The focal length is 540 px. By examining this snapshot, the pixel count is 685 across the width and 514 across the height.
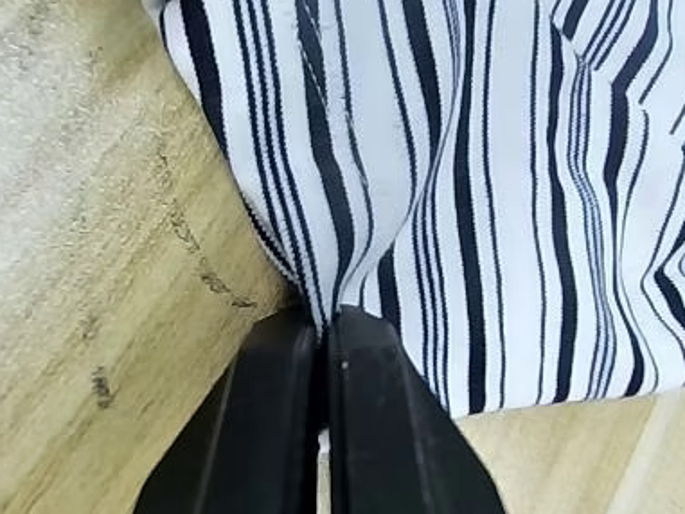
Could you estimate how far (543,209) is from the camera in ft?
0.376

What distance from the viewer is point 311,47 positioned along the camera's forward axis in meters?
0.088

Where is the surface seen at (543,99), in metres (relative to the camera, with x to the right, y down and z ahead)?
(0.042, -0.033, 0.116)

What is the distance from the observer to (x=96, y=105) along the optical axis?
0.084 meters

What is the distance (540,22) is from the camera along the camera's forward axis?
0.116 m

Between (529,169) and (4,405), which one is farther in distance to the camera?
(529,169)

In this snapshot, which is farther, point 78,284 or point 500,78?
point 500,78

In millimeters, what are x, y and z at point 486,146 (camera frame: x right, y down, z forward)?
(28, -22, 108)

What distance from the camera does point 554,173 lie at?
0.116m

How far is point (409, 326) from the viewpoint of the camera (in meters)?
0.101

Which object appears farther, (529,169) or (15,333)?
(529,169)

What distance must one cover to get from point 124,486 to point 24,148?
53mm

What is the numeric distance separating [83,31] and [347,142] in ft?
0.140

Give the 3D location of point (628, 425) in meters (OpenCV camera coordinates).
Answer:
(0.071, 0.042, 0.134)

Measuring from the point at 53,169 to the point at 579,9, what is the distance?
0.361ft

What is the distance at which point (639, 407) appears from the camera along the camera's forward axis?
0.439 feet

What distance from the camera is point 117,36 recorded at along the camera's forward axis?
83 millimetres

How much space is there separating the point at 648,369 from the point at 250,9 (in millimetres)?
115

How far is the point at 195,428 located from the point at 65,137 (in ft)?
0.156

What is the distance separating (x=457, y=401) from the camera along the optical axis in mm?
106

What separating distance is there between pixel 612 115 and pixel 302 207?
0.080m
